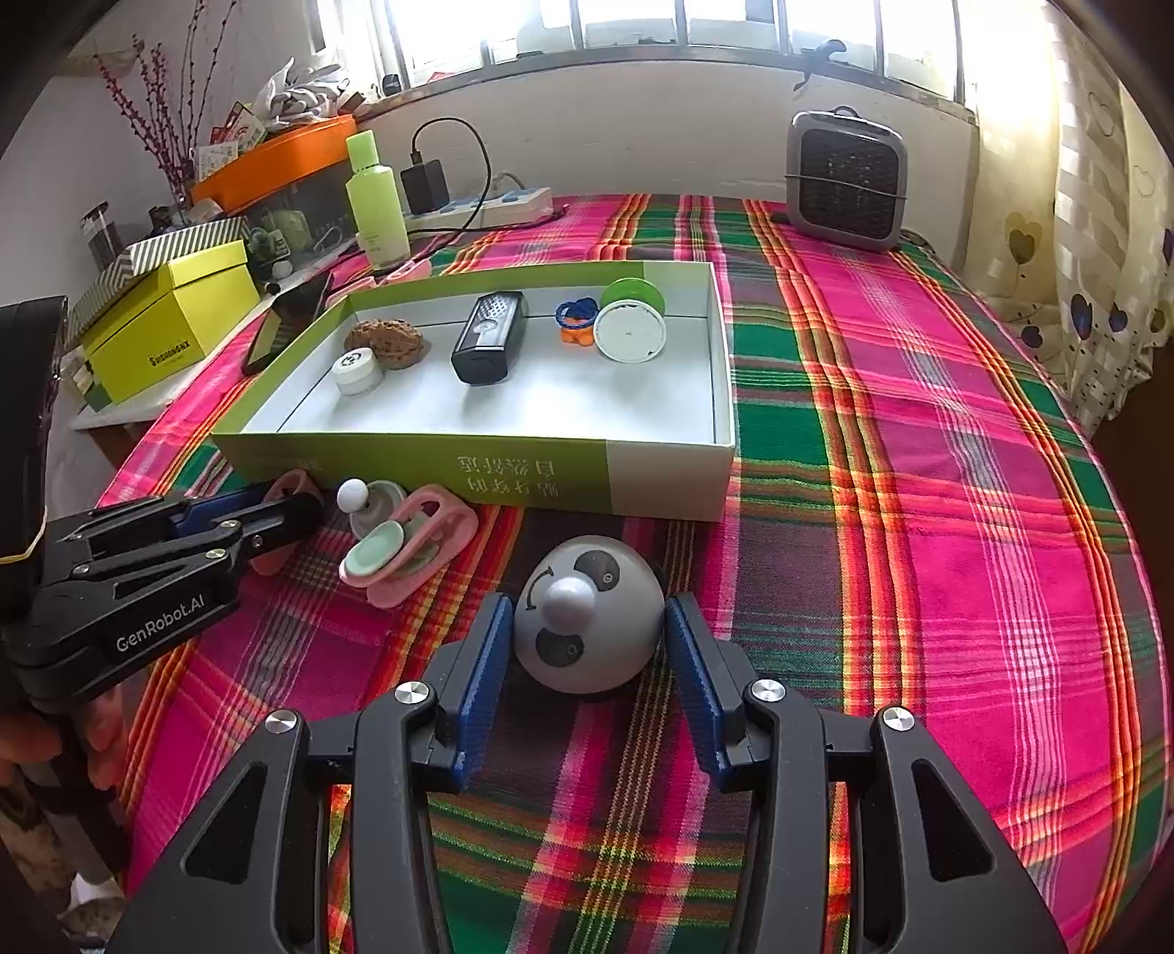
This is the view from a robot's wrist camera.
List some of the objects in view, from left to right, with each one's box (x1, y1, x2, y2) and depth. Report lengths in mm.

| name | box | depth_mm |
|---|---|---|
| green and white box | [213, 261, 735, 521] | 188 |
| black smartphone | [242, 269, 331, 376] | 336 |
| round white lid | [331, 347, 375, 385] | 217 |
| pink plastic clip | [339, 484, 478, 608] | 145 |
| green bottle | [346, 131, 410, 269] | 338 |
| black rectangular device | [401, 159, 450, 216] | 428 |
| white power strip | [405, 187, 554, 232] | 410 |
| black rectangular device | [451, 292, 528, 385] | 200 |
| round white lid | [594, 299, 667, 363] | 197 |
| gray portable heater | [787, 107, 908, 251] | 276 |

